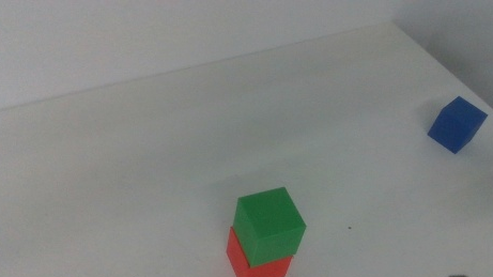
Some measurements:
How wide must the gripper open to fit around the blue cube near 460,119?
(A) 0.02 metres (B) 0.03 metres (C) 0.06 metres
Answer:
C
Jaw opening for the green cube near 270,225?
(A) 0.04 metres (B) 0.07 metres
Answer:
B
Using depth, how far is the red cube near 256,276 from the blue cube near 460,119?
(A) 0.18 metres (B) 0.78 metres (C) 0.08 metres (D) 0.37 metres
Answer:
D
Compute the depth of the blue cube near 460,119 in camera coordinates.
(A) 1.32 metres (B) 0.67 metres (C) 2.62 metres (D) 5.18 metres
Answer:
B
